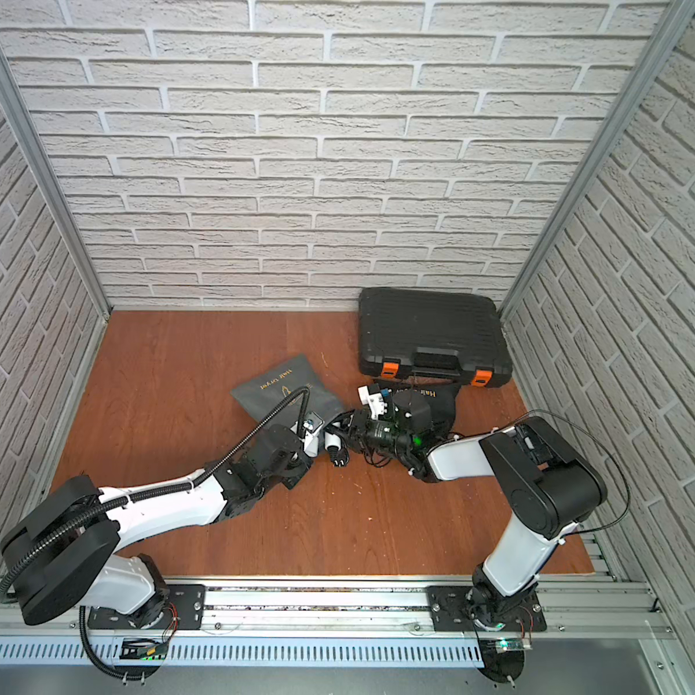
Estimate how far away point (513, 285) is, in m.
1.19
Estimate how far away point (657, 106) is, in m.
0.77
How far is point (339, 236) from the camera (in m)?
1.08
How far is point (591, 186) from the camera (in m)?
0.93
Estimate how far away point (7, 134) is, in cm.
83.3
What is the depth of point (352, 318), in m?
1.21
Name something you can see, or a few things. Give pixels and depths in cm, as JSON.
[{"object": "black plastic tool case", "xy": [468, 339], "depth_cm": 106.9}, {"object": "aluminium base rail", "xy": [294, 626], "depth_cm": 74.8}]
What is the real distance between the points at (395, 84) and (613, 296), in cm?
61.3
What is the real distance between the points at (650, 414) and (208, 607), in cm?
88.4
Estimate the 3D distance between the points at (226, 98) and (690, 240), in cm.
85.8
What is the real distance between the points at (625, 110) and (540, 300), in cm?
44.5
